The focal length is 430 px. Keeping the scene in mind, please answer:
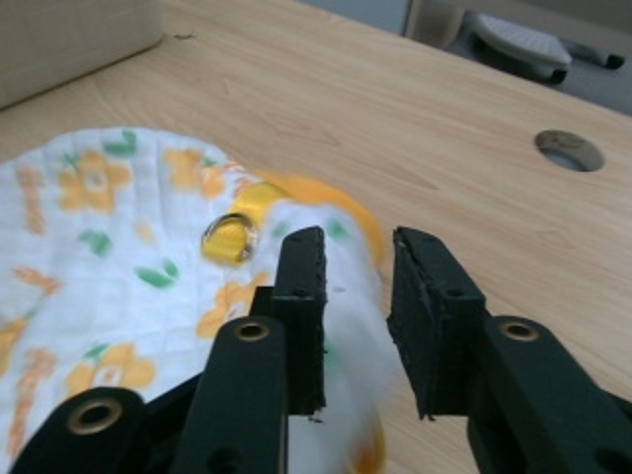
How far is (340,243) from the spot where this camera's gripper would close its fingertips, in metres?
0.066

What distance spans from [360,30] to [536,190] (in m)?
0.243

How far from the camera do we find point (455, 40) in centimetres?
166.8

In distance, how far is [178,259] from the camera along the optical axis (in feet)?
0.617

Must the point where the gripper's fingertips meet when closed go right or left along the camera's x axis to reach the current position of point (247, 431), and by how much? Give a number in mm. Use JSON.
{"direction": "left", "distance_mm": 18}

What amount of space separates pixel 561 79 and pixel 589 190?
4.978 feet

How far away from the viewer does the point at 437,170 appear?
0.277 meters

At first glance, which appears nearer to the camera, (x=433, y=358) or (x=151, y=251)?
(x=433, y=358)

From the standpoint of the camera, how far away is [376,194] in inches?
10.12

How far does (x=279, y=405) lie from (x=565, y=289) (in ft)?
0.699

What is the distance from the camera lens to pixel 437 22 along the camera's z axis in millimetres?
1411

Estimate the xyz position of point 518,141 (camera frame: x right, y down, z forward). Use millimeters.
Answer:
(147, -69, 308)

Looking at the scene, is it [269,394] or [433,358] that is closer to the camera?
[269,394]

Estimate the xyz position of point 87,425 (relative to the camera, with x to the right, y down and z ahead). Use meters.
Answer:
(-0.029, 0.024, 0.055)

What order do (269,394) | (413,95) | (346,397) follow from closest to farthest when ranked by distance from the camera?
1. (269,394)
2. (346,397)
3. (413,95)

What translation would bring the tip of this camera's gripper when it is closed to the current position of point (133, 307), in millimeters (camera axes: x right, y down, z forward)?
(-83, 22, 61)

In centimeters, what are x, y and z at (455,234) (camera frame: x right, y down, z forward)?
(7.8, -0.2, 24.0)

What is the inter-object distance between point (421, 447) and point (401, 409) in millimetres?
15

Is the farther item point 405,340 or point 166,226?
point 166,226

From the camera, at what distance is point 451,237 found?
0.239 meters

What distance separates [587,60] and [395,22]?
0.922 meters

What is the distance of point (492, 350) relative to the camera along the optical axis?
0.217 ft

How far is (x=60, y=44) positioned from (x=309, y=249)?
0.293 metres

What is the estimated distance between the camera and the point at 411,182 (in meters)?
0.267

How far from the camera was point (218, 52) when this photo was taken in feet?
1.193

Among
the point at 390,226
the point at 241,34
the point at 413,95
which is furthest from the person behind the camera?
the point at 241,34

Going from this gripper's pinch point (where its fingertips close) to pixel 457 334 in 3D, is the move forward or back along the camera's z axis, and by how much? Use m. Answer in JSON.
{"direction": "back", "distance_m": 0.037}
